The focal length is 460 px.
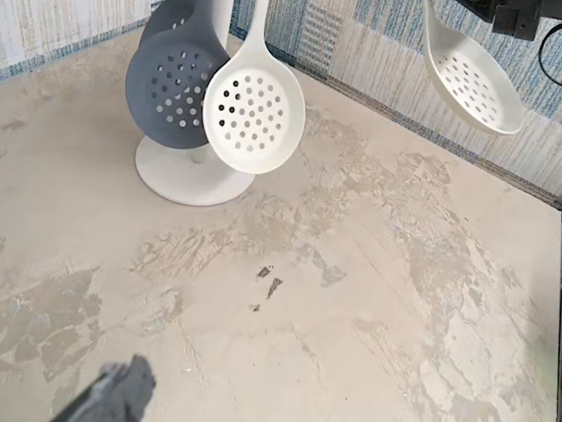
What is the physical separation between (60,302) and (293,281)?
0.203m

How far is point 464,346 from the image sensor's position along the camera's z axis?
1.569 feet

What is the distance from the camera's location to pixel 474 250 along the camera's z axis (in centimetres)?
56.6

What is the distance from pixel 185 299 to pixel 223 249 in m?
0.063

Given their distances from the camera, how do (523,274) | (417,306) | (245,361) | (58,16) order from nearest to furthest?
1. (245,361)
2. (417,306)
3. (523,274)
4. (58,16)

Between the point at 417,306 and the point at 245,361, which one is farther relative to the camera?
the point at 417,306

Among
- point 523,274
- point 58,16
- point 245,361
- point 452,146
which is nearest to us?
point 245,361

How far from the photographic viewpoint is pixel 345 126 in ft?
2.259

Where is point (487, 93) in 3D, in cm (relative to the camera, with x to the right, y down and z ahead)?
(17.2, -9.1, 35.6)

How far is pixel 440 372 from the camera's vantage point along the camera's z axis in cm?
45.4

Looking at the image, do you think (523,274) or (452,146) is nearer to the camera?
(523,274)

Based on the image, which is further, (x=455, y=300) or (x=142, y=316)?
(x=455, y=300)

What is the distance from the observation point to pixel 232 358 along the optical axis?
0.433 m

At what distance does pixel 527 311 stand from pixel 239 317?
0.323 m

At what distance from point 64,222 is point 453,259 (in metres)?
0.420

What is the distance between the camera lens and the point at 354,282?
1.659 ft

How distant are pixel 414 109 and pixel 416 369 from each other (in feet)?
1.411

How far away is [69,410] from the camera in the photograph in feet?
0.304

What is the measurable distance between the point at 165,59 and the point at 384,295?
1.023 feet

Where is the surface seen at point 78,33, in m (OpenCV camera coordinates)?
(-0.291, -0.247, 0.699)

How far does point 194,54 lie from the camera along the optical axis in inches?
16.63

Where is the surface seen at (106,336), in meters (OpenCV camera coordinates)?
(-0.137, 0.091, 0.429)

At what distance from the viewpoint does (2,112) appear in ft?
1.889
